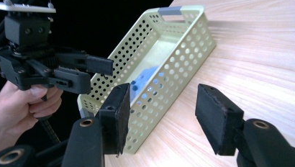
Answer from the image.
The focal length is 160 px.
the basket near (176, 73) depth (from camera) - 270 millimeters
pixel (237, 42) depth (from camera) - 274 millimeters
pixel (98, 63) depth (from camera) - 232 millimeters
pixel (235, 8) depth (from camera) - 320 millimeters
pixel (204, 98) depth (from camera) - 90 millimeters
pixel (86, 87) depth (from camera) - 180 millimeters
